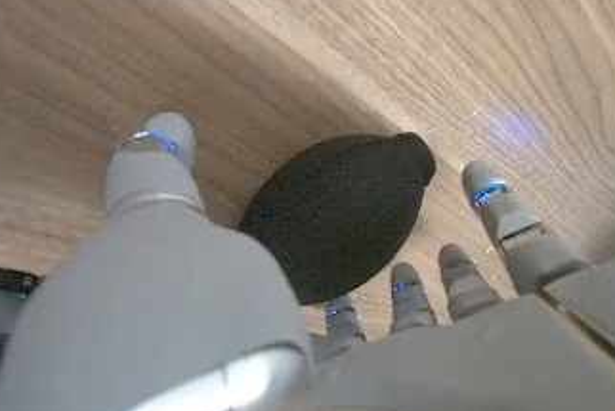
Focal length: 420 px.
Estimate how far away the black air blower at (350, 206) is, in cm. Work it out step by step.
Real span ≈ 5.1 cm
Edges: (302, 151), (393, 257)
Span in pixels = √((393 - 302)² + (257 - 151)²) = 140 px
Depth = focal length × real span / span in pixels = 420 × 5.1 / 140 = 15.3 cm
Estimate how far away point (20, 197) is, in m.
0.136
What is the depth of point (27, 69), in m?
0.125
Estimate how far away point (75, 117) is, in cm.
13.5
